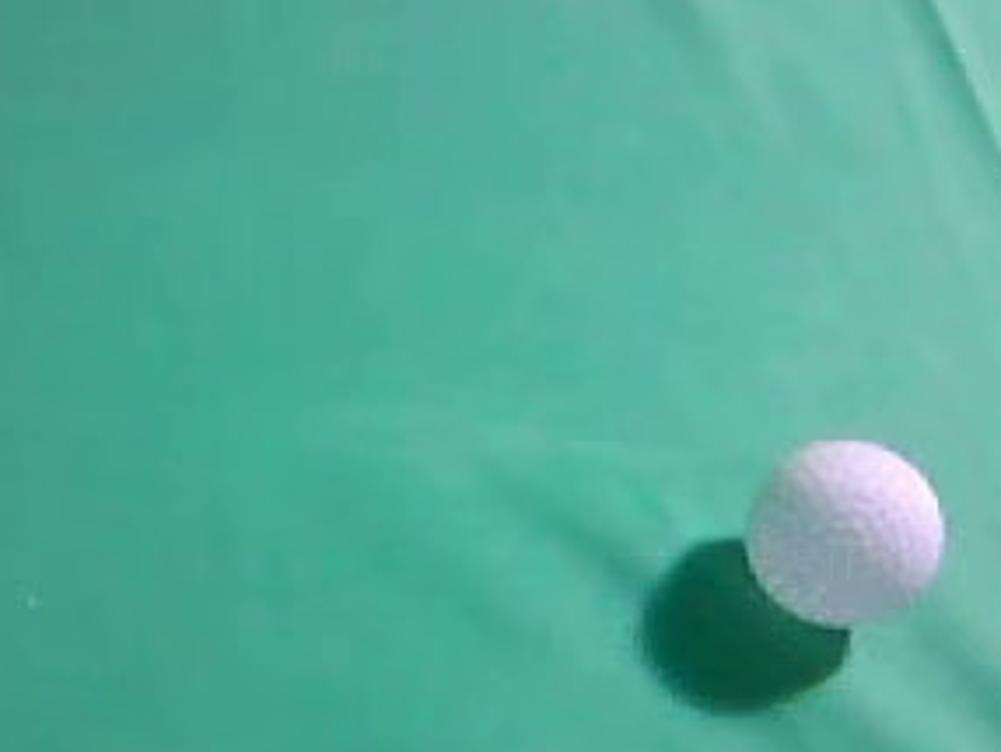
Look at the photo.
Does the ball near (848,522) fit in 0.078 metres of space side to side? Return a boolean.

true

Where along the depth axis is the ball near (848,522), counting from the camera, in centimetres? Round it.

Roughly 35 centimetres from the viewpoint.

